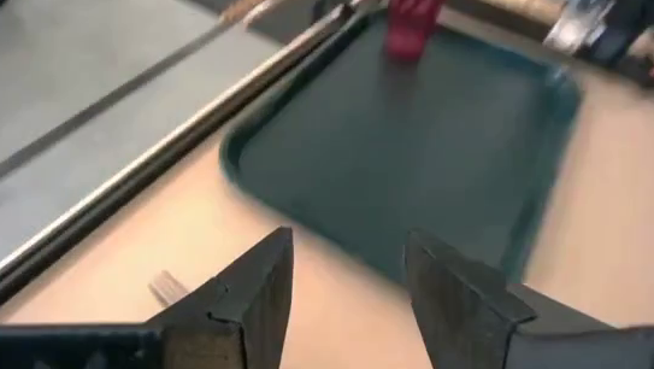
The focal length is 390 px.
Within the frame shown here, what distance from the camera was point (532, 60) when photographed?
1.837ft

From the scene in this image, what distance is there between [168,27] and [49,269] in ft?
5.922

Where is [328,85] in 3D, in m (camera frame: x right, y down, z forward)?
(0.001, -0.133, 0.521)

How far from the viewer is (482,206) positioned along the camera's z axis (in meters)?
0.426

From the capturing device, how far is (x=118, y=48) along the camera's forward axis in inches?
71.26

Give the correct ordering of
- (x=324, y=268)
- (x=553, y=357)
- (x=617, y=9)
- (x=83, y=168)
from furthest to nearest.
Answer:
(x=83, y=168) > (x=617, y=9) > (x=324, y=268) > (x=553, y=357)

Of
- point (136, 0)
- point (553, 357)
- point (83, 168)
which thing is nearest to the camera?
point (553, 357)

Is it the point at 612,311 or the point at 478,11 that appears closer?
the point at 612,311

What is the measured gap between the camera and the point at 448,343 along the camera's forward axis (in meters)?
0.080

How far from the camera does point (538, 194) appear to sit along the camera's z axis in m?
0.437

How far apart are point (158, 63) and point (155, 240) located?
1.592 metres

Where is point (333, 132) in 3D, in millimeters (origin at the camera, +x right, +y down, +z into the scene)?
(7, -64, 474)

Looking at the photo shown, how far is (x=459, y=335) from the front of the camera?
2.96 inches

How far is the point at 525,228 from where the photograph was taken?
1.355 ft

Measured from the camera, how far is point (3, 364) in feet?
0.114

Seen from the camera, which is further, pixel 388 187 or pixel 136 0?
pixel 136 0

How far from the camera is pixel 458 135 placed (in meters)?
0.479

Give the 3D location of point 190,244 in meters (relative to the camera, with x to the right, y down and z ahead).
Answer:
(-0.150, 0.065, 0.424)

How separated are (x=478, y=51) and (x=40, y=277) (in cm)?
62.6

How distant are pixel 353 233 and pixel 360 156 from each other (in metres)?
0.098

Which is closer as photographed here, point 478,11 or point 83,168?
point 478,11

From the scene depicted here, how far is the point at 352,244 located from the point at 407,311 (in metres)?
0.082

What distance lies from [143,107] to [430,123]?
1.470 meters
